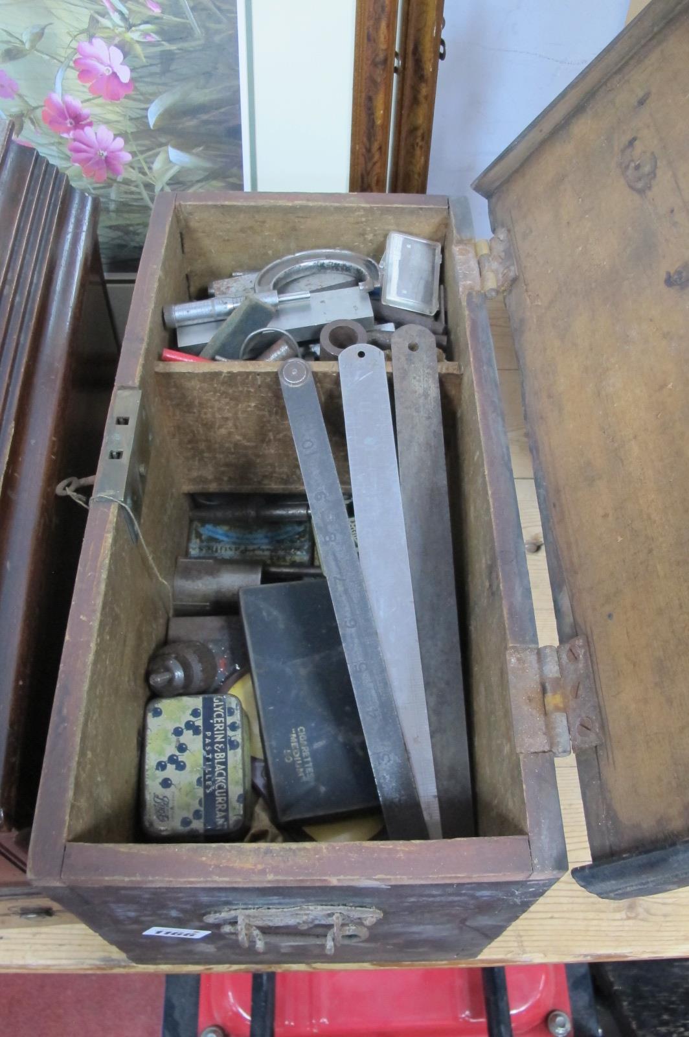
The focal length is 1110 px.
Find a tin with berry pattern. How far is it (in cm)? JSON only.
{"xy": [196, 769], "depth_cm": 59.3}
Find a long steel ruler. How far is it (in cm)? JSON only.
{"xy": [434, 565], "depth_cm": 61.7}
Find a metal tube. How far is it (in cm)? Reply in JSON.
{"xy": [220, 307], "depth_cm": 67.6}
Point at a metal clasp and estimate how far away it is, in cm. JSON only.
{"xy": [294, 925], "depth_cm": 53.2}
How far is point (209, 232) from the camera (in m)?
0.70
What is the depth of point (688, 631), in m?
0.48
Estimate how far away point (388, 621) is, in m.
0.60
